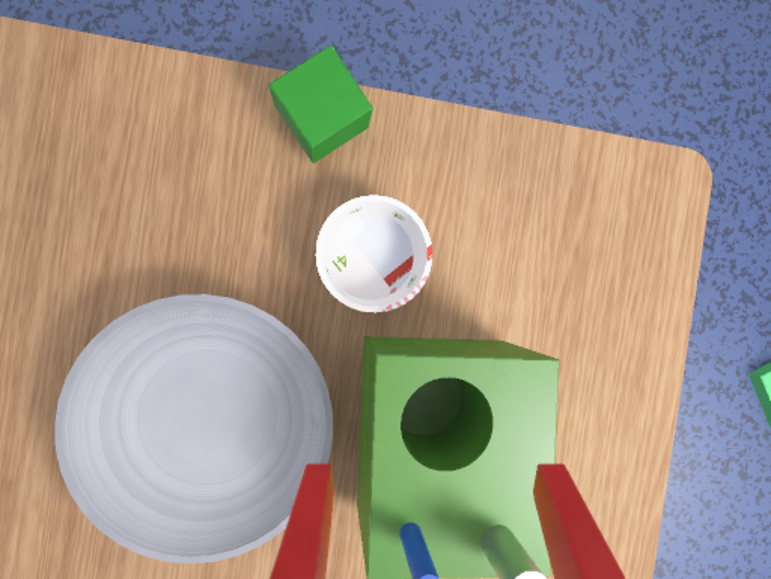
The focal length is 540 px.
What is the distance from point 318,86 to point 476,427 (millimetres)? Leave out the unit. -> 153
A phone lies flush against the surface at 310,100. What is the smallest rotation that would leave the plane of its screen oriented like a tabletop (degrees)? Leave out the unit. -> 0
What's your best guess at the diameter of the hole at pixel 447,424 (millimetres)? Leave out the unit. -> 34
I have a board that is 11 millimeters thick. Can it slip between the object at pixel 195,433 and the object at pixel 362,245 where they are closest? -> yes
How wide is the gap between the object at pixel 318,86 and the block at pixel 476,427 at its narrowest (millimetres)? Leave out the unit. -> 84
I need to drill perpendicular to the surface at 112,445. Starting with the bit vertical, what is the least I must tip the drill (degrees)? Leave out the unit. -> 36
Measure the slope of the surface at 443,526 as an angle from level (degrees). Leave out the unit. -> 0
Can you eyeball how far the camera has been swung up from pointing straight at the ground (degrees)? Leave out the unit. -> 6
